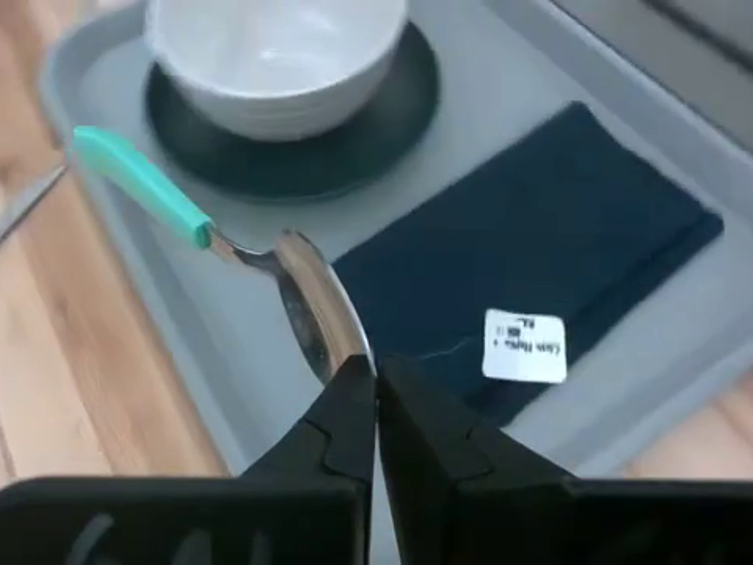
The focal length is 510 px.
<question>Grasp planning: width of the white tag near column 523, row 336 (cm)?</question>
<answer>Around 4.4 cm</answer>
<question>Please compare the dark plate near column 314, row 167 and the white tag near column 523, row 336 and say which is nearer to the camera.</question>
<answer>The white tag</answer>
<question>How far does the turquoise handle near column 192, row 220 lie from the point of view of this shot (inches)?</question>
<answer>Around 5.9 in</answer>
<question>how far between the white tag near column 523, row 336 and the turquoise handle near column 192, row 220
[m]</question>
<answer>Around 0.200 m</answer>
